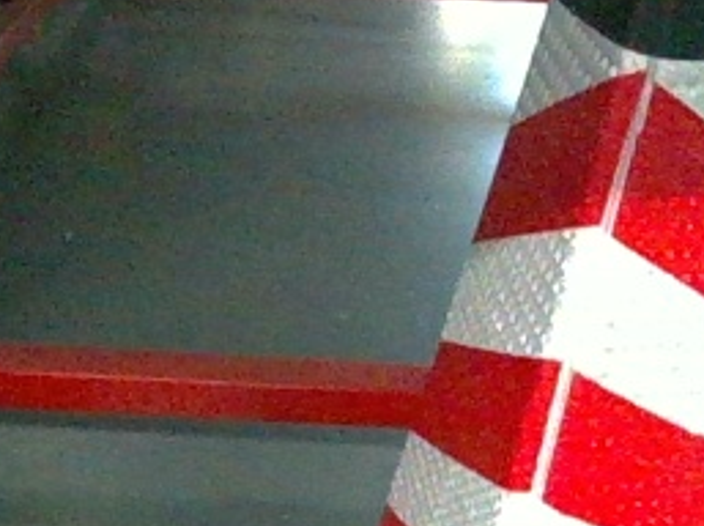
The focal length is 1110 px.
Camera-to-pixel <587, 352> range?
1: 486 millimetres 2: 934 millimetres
1

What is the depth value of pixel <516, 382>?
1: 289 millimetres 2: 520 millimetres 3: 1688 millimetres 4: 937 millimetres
2

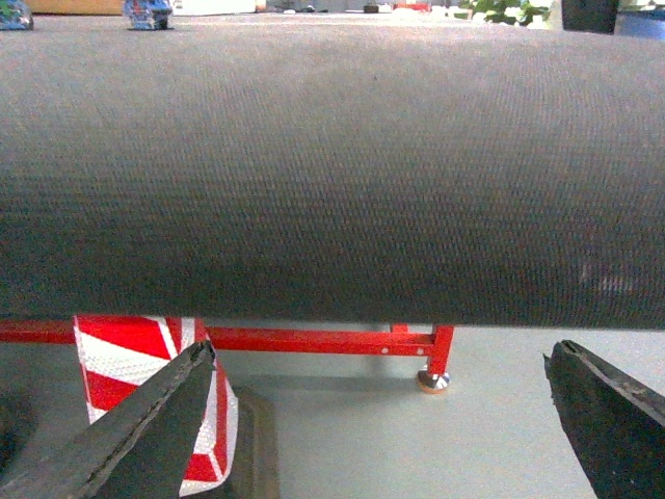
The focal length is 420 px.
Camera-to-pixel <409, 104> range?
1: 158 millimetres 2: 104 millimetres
1

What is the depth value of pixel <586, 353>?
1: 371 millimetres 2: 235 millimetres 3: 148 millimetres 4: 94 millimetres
4

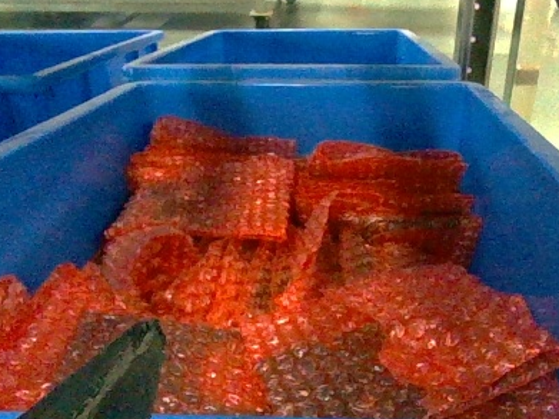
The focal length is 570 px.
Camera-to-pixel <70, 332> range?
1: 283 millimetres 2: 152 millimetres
1

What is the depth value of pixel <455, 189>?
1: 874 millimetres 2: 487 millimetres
2

